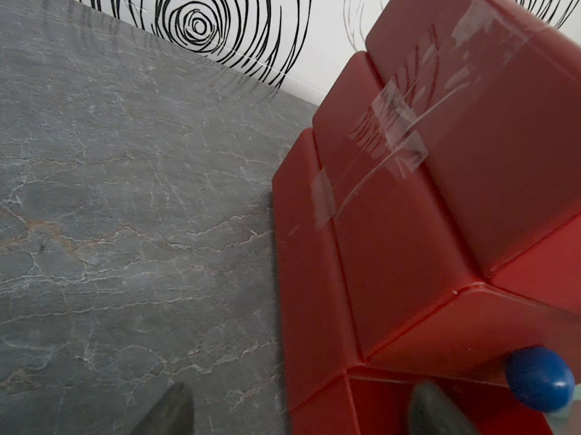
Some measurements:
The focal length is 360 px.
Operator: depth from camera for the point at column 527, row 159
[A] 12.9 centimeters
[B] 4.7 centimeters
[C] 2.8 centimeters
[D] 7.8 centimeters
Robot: A
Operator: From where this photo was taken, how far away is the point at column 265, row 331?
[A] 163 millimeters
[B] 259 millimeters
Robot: B
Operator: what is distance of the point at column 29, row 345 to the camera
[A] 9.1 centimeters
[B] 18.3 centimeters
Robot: B
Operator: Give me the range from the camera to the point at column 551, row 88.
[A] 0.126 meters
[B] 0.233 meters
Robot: A
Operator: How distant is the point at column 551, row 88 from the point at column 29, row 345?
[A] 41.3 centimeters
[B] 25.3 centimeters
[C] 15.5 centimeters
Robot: B
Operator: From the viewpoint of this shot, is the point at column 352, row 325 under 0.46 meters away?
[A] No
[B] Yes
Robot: B
